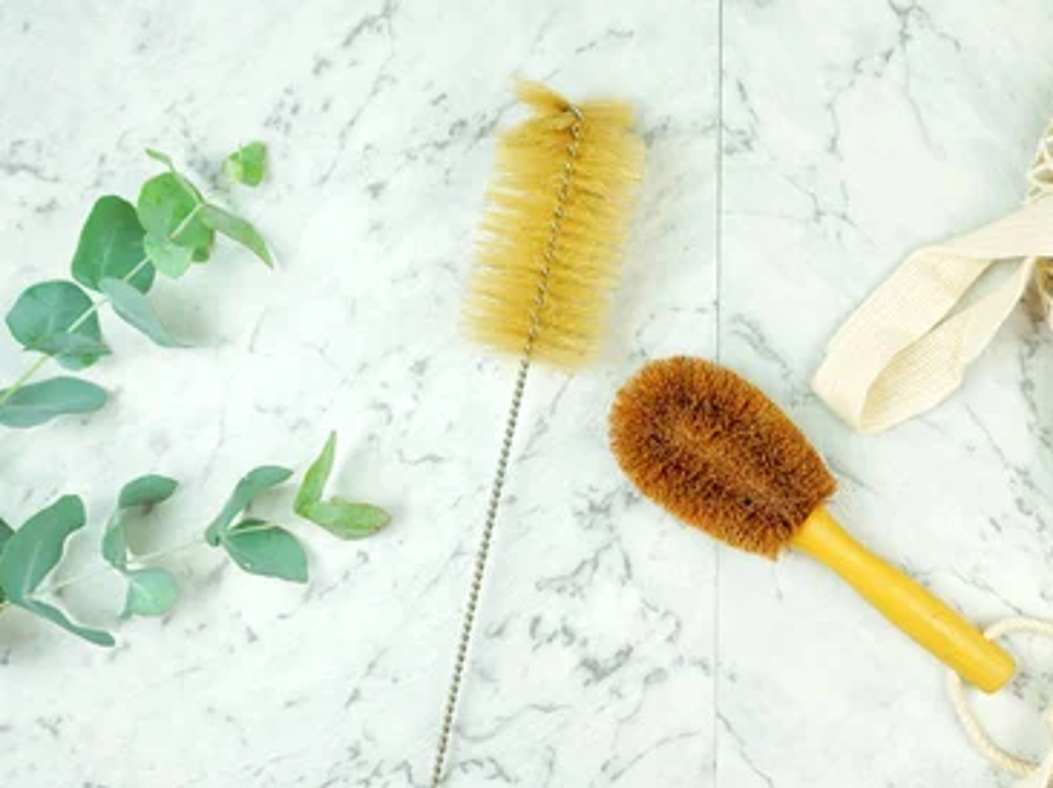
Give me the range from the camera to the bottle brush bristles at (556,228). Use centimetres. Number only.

109.2

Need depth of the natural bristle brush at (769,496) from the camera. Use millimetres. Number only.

1069

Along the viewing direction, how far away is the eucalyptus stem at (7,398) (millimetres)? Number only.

1091

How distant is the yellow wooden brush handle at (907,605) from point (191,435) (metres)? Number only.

0.355

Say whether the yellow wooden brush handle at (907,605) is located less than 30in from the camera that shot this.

No.

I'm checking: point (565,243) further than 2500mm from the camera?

No.

